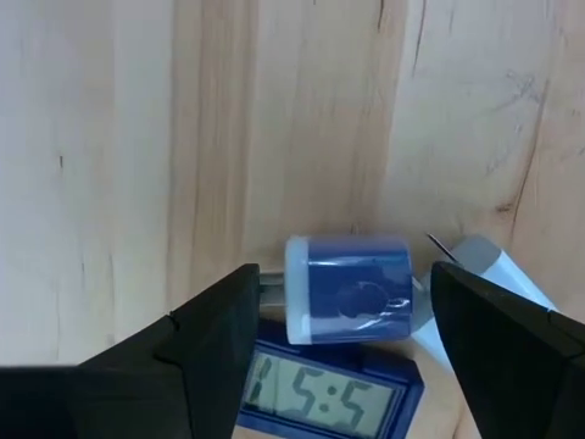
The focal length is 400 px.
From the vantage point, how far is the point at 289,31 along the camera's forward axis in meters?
0.119

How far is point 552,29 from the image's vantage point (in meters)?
0.111

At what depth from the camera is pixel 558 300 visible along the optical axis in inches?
5.10

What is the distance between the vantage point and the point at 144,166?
0.133m

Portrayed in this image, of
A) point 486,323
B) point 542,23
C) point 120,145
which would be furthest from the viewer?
point 120,145

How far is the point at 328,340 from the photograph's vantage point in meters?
0.111

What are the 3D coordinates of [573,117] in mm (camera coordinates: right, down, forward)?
(87, -31, 116)

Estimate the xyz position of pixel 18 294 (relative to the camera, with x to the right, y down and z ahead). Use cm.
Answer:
(-9.9, 2.7, 14.9)

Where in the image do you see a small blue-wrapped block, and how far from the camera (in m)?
[349,293], 0.107 m

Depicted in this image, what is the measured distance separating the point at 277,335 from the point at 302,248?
0.116ft

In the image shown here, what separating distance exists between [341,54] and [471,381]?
9.5 centimetres

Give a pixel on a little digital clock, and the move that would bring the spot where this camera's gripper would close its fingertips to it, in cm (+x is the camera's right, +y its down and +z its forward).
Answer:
(318, 390), offset (-0.8, 3.8, 2.0)

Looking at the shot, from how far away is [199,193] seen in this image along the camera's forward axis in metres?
0.133

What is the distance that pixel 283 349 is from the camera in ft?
0.415

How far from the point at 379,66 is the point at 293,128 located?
0.032 meters

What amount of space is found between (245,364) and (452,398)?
3.59 inches

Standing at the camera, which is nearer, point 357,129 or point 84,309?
point 357,129

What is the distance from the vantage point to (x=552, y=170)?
0.120 metres

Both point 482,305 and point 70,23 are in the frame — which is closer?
point 482,305
